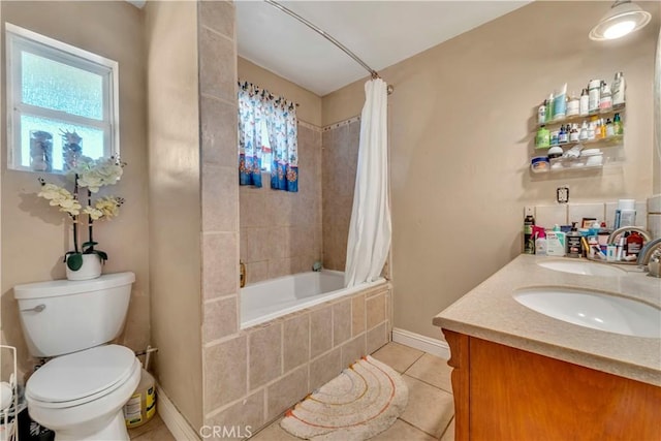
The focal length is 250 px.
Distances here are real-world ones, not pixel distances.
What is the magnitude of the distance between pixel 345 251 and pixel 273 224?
82 centimetres

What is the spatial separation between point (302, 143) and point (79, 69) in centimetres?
171

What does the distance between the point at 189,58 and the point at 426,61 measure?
5.78 feet

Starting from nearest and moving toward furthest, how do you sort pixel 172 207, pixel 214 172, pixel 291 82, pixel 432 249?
pixel 214 172 < pixel 172 207 < pixel 432 249 < pixel 291 82

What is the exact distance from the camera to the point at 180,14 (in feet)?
4.14

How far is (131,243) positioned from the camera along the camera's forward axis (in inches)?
65.1

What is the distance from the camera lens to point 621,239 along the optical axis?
4.12 feet

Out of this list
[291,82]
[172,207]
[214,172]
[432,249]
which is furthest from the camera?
[291,82]

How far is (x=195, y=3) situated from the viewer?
44.4 inches

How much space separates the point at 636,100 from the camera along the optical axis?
1.31 metres

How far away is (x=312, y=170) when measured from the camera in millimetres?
2844

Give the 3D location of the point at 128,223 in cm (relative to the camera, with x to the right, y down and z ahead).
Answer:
(-131, 2, 165)

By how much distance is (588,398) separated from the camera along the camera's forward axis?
479mm

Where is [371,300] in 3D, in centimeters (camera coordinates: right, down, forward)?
(33, 64, 205)

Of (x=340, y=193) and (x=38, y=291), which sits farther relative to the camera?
(x=340, y=193)

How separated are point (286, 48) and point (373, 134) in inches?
39.6

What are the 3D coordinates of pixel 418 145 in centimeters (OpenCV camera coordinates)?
(73, -63, 211)

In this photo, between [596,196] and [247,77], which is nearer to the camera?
[596,196]

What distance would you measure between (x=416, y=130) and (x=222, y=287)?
1.87 meters

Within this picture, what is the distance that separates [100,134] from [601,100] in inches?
116

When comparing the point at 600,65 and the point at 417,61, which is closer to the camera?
the point at 600,65

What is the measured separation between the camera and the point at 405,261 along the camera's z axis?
221cm

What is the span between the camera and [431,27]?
6.02 feet
